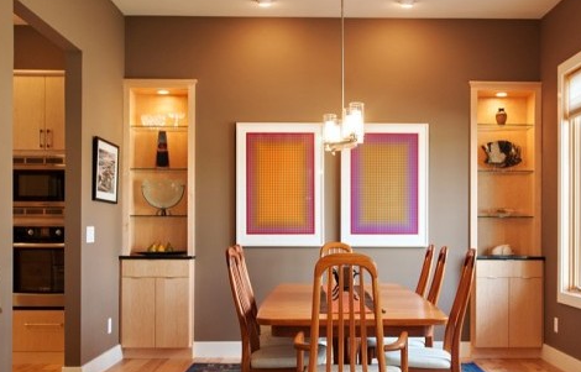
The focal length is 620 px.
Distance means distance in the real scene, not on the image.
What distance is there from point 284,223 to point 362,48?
5.76 ft

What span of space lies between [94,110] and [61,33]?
0.76 metres

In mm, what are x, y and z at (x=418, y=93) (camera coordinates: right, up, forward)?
(1178, 849, 5669)

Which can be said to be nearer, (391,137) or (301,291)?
(301,291)

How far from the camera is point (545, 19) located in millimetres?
5531

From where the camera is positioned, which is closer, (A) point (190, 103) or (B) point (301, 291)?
(B) point (301, 291)

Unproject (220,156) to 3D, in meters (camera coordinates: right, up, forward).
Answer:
(-0.62, 0.26, 5.75)

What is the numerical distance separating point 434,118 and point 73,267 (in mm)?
3293

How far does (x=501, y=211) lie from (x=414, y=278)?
3.36 feet

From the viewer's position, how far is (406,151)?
18.4ft

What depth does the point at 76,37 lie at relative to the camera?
184 inches

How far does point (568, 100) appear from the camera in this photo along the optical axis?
5.01 m

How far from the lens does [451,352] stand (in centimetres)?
311

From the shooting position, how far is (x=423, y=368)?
3105 millimetres

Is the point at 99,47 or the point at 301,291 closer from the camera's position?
the point at 301,291

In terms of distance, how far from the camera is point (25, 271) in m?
5.34

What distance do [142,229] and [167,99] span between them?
4.15 ft

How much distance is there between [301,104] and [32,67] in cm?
231

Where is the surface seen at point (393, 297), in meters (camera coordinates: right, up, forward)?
(0.63, -0.67, 3.69)

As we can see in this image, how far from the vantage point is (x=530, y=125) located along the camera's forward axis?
564 centimetres

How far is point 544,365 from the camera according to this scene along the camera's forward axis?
200 inches
